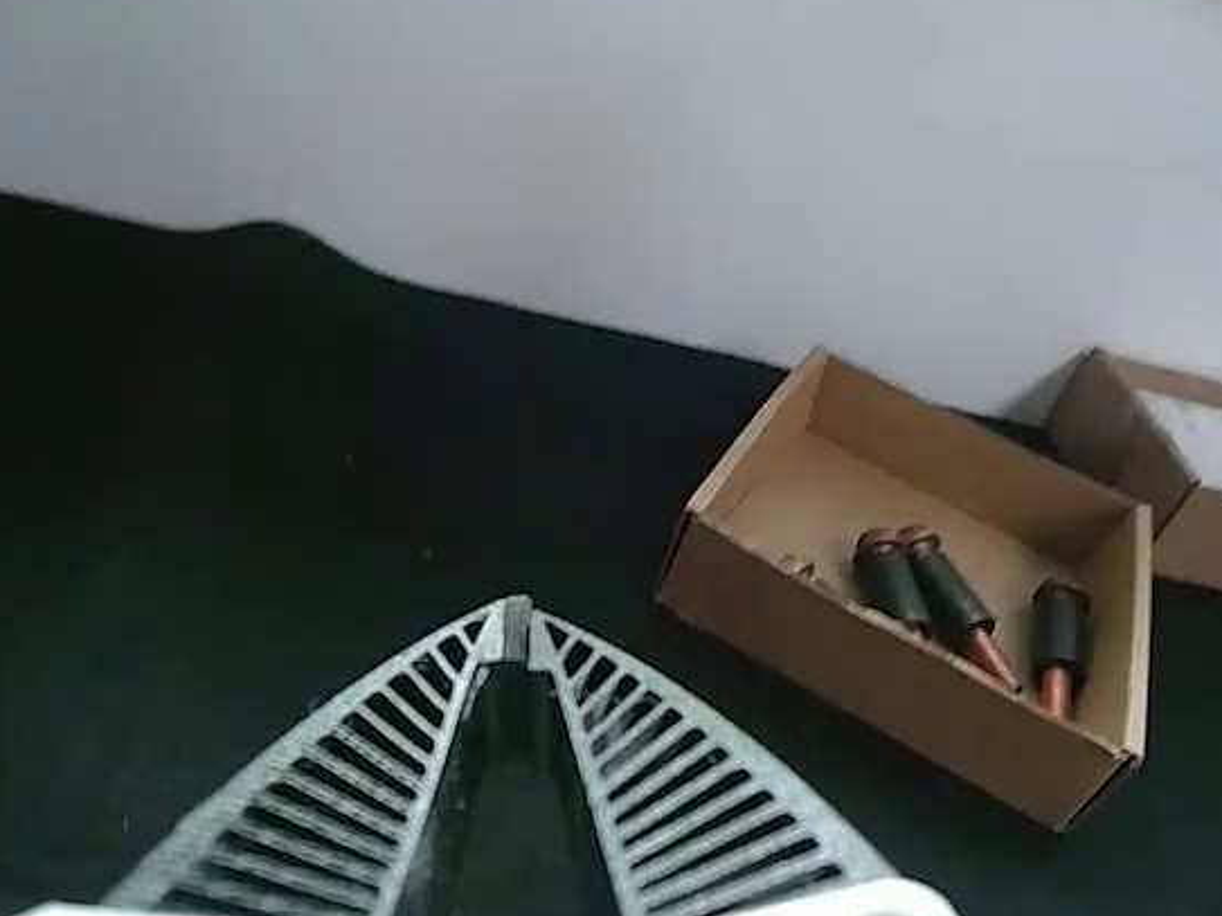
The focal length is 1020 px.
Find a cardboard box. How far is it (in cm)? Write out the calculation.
Location: (896, 710)
Endpoints: (725, 455), (1146, 694)
Size in pixels = √((1146 − 725)² + (694 − 455)²) = 484 px
True size ≈ 15.6 cm
Depth = focal length × true size / size in pixels = 1020 × 15.6 / 484 = 32.9 cm
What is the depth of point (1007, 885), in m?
0.305
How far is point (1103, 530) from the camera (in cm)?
44.1
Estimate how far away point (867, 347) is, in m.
0.501
